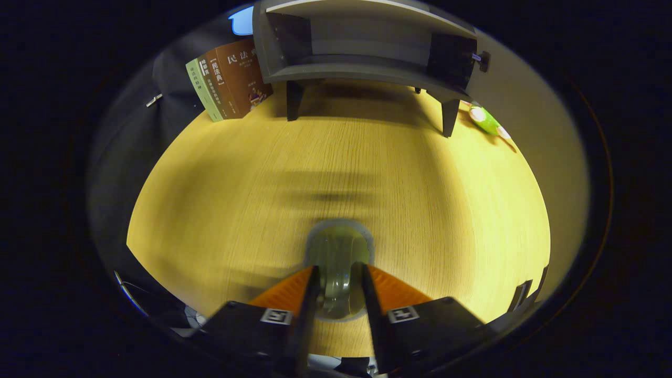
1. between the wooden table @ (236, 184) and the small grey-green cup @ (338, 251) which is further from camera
The wooden table.
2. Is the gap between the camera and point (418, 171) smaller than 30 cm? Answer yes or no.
Yes.
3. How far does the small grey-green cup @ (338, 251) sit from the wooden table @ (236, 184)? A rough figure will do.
19 cm.
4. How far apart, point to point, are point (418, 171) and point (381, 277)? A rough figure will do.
18 cm.
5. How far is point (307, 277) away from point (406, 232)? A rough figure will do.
13 cm.
